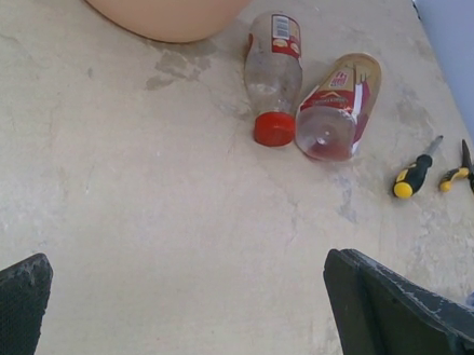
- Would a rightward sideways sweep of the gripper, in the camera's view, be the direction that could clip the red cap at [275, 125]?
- Yes.
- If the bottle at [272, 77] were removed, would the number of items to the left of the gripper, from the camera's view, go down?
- No.
